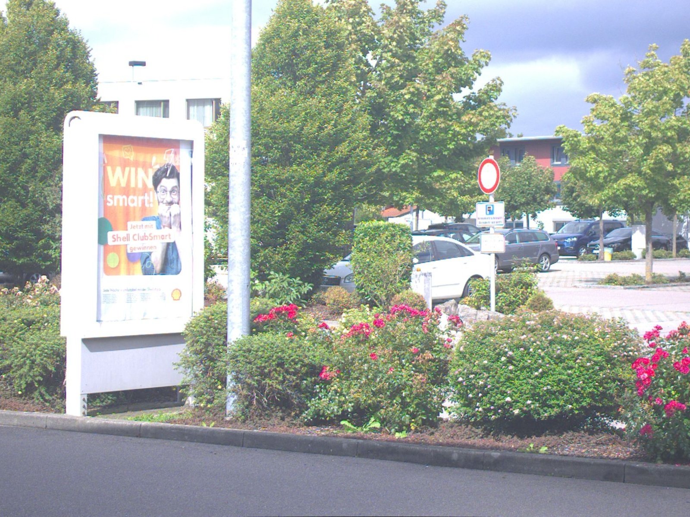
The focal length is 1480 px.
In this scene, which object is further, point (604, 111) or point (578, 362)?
point (604, 111)

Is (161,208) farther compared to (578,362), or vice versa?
(161,208)

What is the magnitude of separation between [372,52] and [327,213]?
5430 millimetres

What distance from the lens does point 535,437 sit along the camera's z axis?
1055cm

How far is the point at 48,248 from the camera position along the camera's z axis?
32.6 metres

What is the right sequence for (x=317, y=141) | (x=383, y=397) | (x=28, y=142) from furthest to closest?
(x=28, y=142)
(x=317, y=141)
(x=383, y=397)

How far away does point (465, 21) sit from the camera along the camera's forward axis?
31.4 m

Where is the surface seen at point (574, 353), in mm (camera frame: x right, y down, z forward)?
(1587, 649, 10213)

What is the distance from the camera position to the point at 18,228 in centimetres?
3201

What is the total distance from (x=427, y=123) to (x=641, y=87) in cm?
1056

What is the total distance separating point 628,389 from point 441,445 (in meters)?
1.36

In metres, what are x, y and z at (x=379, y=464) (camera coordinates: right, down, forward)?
(0.24, 1.41, 10.19)

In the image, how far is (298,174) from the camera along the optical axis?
26.4m

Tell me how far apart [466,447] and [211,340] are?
3.21 metres

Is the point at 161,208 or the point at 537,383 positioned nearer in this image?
the point at 537,383

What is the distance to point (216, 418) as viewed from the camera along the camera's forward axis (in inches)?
504

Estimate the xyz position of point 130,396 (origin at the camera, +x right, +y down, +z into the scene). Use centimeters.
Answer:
(-209, 134, 1447)

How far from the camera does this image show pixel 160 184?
13550 mm

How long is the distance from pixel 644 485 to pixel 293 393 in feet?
10.9

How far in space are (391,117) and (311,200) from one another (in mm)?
3819

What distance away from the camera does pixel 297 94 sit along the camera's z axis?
26.7m

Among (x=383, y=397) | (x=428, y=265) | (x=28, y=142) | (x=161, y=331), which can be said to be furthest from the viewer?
(x=28, y=142)

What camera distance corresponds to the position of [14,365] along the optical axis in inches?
543
